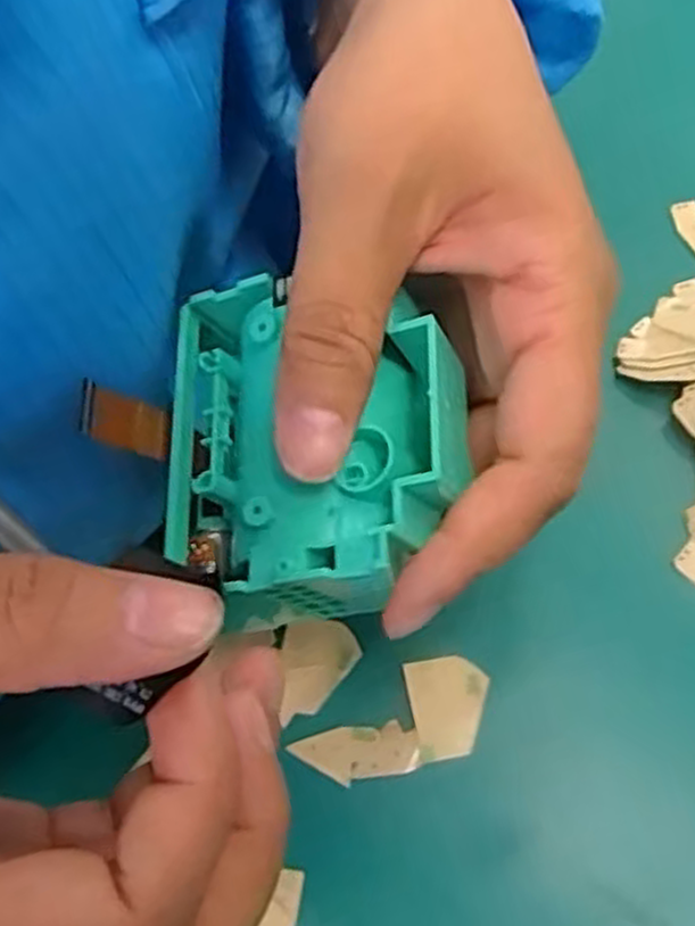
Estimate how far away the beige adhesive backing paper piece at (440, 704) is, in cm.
26.3
